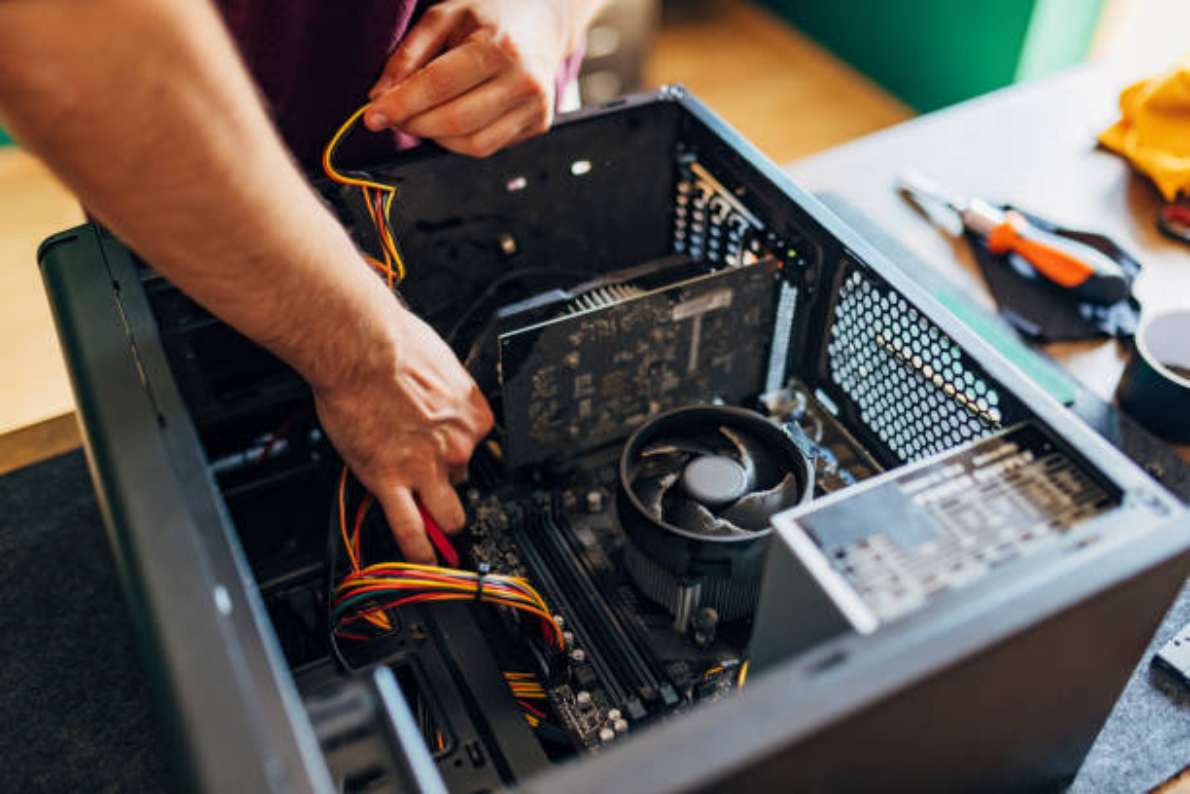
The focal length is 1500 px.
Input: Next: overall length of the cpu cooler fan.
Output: 0.117 meters
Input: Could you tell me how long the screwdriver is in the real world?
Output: 0.170 meters
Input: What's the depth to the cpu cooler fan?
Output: 0.777 meters
